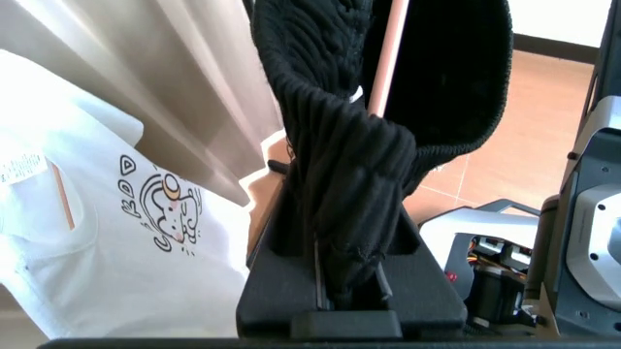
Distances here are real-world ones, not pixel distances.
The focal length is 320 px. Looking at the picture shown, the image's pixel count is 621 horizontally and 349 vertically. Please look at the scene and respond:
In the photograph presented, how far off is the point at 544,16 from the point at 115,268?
1661 mm

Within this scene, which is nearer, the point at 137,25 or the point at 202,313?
the point at 202,313

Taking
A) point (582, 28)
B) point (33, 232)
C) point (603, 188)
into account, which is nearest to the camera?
point (33, 232)

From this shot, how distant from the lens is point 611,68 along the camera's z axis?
0.423 metres

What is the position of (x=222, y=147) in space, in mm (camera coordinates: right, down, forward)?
(-295, -92, 1089)

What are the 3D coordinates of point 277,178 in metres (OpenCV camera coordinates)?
(-0.135, 0.019, 1.368)

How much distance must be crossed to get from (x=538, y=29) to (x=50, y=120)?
168.3cm

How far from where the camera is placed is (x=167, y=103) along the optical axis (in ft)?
2.612

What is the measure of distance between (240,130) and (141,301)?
792mm

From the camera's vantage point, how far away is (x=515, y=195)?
4.104 feet

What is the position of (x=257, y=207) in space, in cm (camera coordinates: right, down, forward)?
(-21.6, 14.3, 134.6)

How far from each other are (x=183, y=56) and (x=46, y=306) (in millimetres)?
610

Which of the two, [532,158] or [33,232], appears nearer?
[33,232]

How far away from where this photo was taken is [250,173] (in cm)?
134.8

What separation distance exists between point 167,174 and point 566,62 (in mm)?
1704

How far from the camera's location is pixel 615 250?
0.351m

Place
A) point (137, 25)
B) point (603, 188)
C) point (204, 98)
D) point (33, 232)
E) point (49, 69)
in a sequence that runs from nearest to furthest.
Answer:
point (33, 232) < point (603, 188) < point (49, 69) < point (137, 25) < point (204, 98)

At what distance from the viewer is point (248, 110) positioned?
119.6 cm

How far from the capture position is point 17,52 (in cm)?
42.0

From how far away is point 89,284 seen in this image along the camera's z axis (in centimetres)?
28.1

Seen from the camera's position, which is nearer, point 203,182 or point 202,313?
point 202,313

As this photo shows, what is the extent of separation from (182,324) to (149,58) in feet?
1.829

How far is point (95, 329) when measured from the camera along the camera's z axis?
258 millimetres
